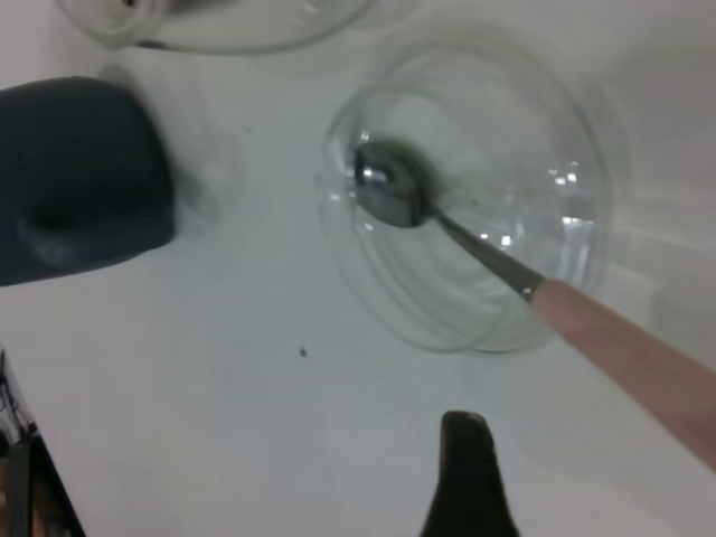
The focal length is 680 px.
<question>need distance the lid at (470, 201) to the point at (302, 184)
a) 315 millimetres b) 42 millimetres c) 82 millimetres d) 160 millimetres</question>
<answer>c) 82 millimetres</answer>
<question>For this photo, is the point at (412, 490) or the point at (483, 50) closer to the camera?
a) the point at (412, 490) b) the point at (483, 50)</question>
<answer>b) the point at (483, 50)</answer>
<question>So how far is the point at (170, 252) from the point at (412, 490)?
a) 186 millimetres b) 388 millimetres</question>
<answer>a) 186 millimetres</answer>
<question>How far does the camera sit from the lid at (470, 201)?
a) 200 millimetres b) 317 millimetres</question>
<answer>a) 200 millimetres</answer>
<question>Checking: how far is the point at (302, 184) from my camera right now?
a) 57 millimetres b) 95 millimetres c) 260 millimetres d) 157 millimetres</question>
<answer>c) 260 millimetres</answer>
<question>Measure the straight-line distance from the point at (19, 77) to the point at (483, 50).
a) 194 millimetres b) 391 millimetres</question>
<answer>b) 391 millimetres</answer>
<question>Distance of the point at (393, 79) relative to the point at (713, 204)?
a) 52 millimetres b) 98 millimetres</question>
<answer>b) 98 millimetres</answer>
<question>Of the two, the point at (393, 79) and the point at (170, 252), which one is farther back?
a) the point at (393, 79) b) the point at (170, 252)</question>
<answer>b) the point at (170, 252)</answer>
